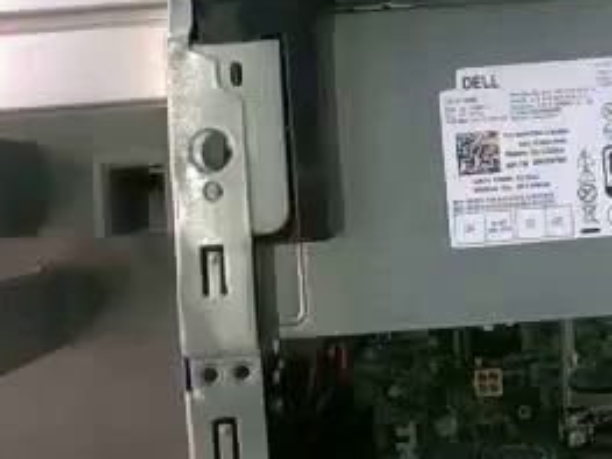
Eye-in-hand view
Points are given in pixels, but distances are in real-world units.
How far apart, point to point, are the point at (187, 108) and the point at (427, 455)? Reply in plain English. Roughly 20.3 centimeters.
The point at (124, 217) or the point at (187, 108): which one is nearer the camera? Reply in plain English. Closer: the point at (187, 108)
distance camera the point at (236, 173)
Reply in plain English. Looks like 20.9 centimeters.
The point at (427, 455): how much farther than the point at (541, 262)? Reply in plain English. Estimated 14.5 centimeters.
Could you estimate how far the point at (608, 332) is from the camera? Reply in plain English. Roughly 35.4 centimeters from the viewpoint.
depth from camera for the point at (503, 394)
Reply in plain English. It's roughly 35.7 centimeters from the lens.
